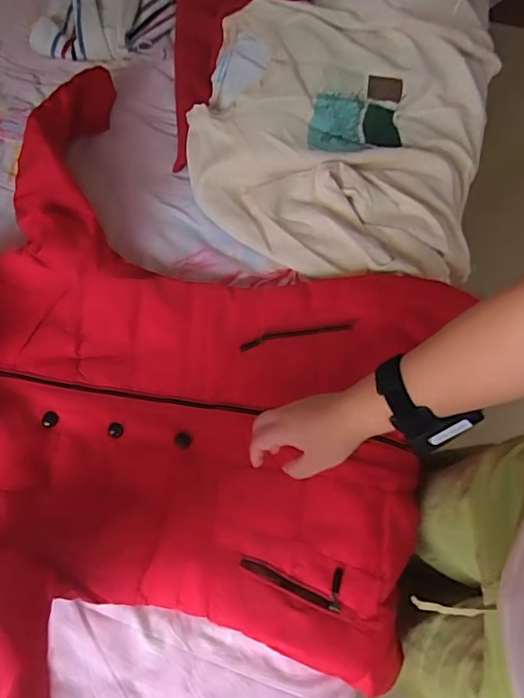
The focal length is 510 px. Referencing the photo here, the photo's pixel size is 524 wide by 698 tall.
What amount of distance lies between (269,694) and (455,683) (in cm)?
19.6

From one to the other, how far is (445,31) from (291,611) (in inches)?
38.67

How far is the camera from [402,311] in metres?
0.76

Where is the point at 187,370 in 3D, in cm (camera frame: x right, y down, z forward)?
(-11.0, 3.0, 69.7)

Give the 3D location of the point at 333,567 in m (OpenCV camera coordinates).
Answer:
(0.074, 0.253, 0.608)

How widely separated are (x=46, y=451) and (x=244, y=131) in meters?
0.58

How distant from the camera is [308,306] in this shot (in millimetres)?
741

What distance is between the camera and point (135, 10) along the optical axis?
0.92m

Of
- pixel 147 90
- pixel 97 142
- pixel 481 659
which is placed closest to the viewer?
pixel 481 659

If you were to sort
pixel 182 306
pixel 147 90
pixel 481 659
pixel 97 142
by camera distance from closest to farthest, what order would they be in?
1. pixel 481 659
2. pixel 182 306
3. pixel 97 142
4. pixel 147 90

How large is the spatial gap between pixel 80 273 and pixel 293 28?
59.0 cm

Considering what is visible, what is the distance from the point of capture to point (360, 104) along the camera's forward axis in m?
0.93

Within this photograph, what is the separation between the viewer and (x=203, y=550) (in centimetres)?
58.0

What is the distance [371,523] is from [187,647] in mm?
262

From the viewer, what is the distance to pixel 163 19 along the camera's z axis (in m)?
0.96

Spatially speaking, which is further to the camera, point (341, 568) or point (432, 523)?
point (432, 523)

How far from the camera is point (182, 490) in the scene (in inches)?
24.02

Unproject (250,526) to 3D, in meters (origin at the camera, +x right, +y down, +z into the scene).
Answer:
(-0.021, 0.211, 0.603)

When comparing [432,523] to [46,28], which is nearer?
[432,523]

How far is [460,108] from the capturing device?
1001 millimetres

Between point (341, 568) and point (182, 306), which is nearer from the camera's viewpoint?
point (341, 568)

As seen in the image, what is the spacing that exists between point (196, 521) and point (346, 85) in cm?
75.5

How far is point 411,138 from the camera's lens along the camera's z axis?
3.081 ft
